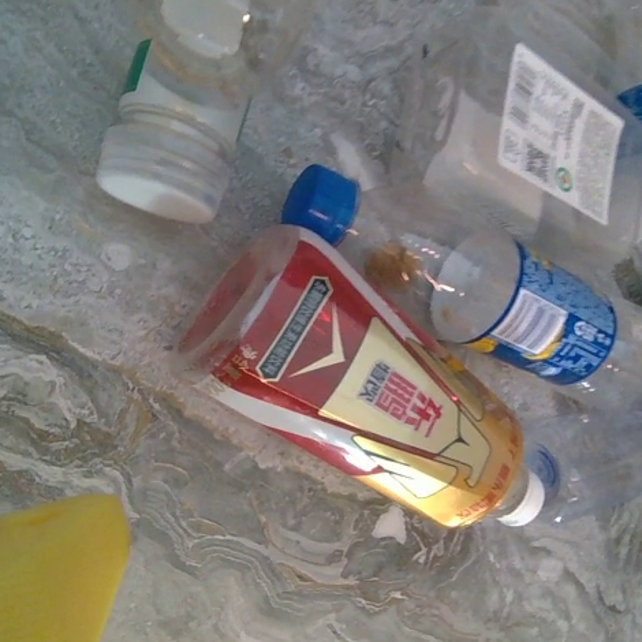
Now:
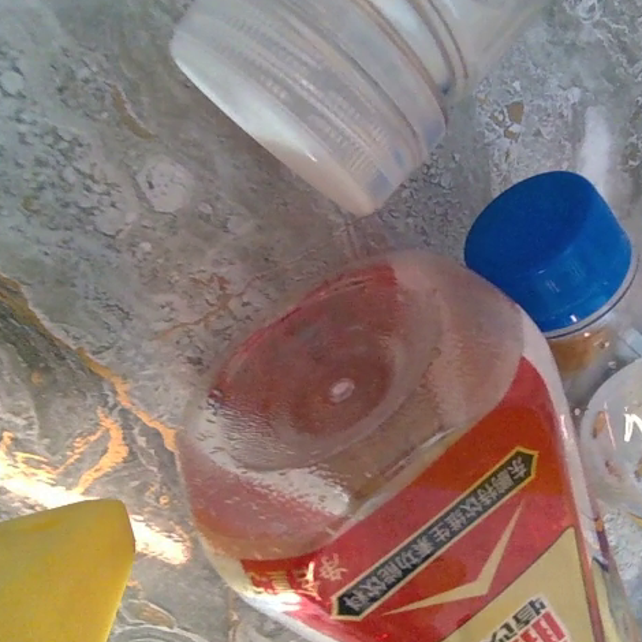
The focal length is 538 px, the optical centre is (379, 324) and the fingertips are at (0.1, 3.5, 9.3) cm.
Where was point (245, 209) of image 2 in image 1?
[162, 255]
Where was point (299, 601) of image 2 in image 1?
[242, 377]
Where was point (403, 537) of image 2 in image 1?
[277, 331]
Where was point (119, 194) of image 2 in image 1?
[95, 268]
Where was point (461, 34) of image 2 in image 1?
[217, 127]
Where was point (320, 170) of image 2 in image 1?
[176, 201]
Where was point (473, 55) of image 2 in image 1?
[227, 134]
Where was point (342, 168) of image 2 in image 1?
[186, 195]
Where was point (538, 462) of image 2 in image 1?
[330, 282]
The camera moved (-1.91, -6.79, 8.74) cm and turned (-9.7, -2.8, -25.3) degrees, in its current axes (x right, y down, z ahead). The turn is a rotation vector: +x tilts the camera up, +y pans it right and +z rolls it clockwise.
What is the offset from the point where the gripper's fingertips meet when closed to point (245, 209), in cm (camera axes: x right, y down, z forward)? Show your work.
Match in image 1: (162, 255)
Lens distortion: small
With the camera's turn undone = (162, 255) rotated by (9.7, 2.8, 25.3) degrees = (253, 79)
Shift in y = 79 - 209 = -130 px
Pixels from centre = 79 - 324 = -245 px
Depth = (focal length * move down - pixels from centre * move ahead) / shift = (538 * (-6.79) - (-245) * 8.74) / (-130) = (-3653.02 - (-2141.3)) / (-130) = -1511.72 / (-130) = 11.6 cm
Right of the camera = (x - centre x) * depth / focal length = (245 - 379) * 11.6 / 538 = -2.9 cm
Down from the camera = (y - centre y) * depth / focal length = (209 - 324) * 11.6 / 538 = -2.5 cm
From the fingertips = (right, down, depth) - fingertips = (-2.9, -2.5, 11.6) - (0.1, 3.5, 9.3) = (-3.0, -6.0, 2.3) cm
If I closed now, would that point be between the fingertips? no
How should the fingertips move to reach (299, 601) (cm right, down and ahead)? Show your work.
Match in image 1: (242, 377)
Lens distortion: small
With the camera's turn undone = (242, 377) rotated by (9.7, 2.8, 25.3) degrees = (278, 231)
Shift in y = 231 - 601 = -370 px
Pixels from centre = 231 - 324 = -93 px
Depth = (focal length * move down - pixels from centre * move ahead) / shift = (538 * (-6.79) - (-93) * 8.74) / (-370) = (-3653.02 - (-812.82)) / (-370) = -2840.2 / (-370) = 7.7 cm
Right of the camera = (x - centre x) * depth / focal length = (299 - 379) * 7.7 / 538 = -1.1 cm
Down from the camera = (y - centre y) * depth / focal length = (601 - 324) * 7.7 / 538 = 4.0 cm
From the fingertips = (right, down, depth) - fingertips = (-1.1, 4.0, 7.7) - (0.1, 3.5, 9.3) = (-1.2, 0.5, -1.6) cm
If I closed now, would that point be between the fingertips? yes
